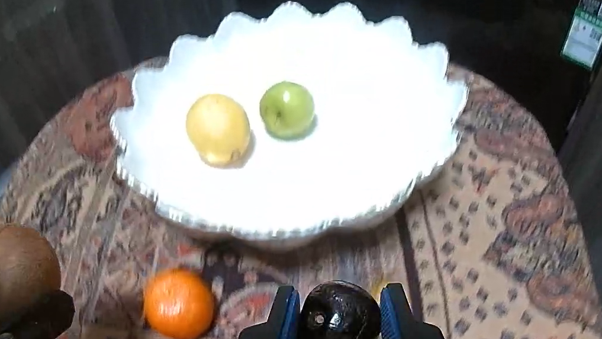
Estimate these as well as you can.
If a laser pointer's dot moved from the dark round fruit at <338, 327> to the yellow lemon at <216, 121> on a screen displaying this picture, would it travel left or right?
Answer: left
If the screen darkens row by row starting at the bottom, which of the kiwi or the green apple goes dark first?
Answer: the kiwi
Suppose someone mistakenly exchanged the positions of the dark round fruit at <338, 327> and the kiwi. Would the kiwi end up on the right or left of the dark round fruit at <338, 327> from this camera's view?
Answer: right
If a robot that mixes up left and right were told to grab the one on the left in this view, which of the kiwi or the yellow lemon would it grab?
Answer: the yellow lemon
